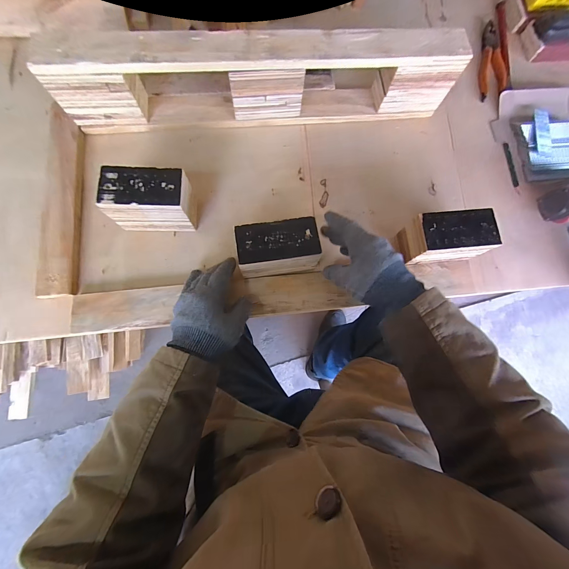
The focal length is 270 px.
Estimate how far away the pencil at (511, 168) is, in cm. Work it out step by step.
Opposite edges: (504, 142), (517, 189)
True size across the view ≈ 9.4 cm
Size in the image = √((517 - 504)² + (189 - 142)²) = 49 px
Depth = focal length · true size / size in the image = 270 · 9.4 / 49 = 51.8 cm
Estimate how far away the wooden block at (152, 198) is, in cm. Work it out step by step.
Opposite edges: (95, 200), (196, 204)
True size across the view ≈ 15.7 cm
Size in the image = √((196 - 95)² + (204 - 200)²) = 101 px
Depth = focal length · true size / size in the image = 270 · 15.7 / 101 = 42.0 cm
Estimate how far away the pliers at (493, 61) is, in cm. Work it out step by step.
Opposite edges: (486, 23), (486, 98)
True size across the view ≈ 15.5 cm
Size in the image = 98 - 23 = 75 px
Depth = focal length · true size / size in the image = 270 · 15.5 / 75 = 55.8 cm
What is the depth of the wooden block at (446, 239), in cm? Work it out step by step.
Opposite edges: (392, 243), (500, 233)
True size across the view ≈ 18.0 cm
Size in the image = √((500 - 392)² + (243 - 233)²) = 108 px
Depth = focal length · true size / size in the image = 270 · 18.0 / 108 = 45.0 cm
